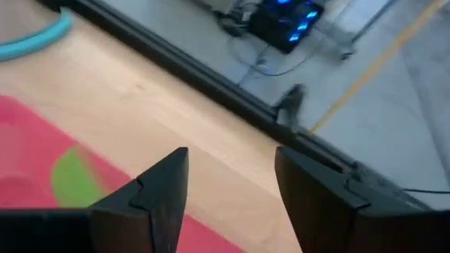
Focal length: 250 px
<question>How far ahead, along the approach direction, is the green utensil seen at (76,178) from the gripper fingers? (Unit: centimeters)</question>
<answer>5.4 cm</answer>
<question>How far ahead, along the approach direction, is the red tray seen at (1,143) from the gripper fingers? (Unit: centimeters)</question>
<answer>5.8 cm</answer>
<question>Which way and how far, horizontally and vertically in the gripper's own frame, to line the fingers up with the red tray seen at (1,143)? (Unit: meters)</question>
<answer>0.152 m left and 0.024 m down</answer>
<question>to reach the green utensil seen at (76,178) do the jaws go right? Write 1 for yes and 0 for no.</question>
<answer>0</answer>
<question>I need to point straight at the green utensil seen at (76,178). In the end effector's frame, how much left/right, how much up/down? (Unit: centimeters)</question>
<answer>10.3 cm left and 5.0 cm down</answer>
